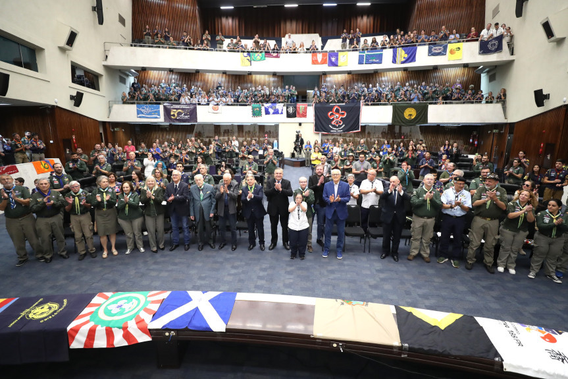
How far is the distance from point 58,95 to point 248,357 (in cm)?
1538

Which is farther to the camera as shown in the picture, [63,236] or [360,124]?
[360,124]

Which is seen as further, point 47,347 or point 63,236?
point 63,236

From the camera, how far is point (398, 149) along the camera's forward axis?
51.6 ft

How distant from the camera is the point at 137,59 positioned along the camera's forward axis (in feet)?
56.9

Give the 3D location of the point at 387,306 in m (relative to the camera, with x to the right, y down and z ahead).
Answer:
(1.25, 1.40, 3.31)

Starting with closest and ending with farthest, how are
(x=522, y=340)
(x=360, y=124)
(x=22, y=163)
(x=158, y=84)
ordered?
(x=522, y=340) < (x=22, y=163) < (x=360, y=124) < (x=158, y=84)

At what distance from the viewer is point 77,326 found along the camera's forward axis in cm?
289

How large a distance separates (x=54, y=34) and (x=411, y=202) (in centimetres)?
1644

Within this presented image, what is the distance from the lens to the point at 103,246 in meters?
5.98

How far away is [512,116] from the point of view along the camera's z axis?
570 inches

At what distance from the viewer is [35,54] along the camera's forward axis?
466 inches

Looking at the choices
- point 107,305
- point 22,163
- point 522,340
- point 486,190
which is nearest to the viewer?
point 522,340

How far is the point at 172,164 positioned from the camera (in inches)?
436

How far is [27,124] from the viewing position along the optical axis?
1270 centimetres

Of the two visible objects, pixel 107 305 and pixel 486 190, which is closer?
pixel 107 305

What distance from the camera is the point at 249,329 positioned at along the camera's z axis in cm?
290

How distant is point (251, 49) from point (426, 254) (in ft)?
59.8

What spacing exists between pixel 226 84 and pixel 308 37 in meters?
7.86

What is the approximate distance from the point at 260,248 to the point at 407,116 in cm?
1458

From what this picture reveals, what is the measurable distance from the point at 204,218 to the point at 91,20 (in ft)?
51.9

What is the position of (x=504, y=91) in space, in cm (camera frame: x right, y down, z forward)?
(1217, -541, 1520)

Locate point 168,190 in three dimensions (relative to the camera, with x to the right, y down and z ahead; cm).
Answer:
(-255, 1, 606)
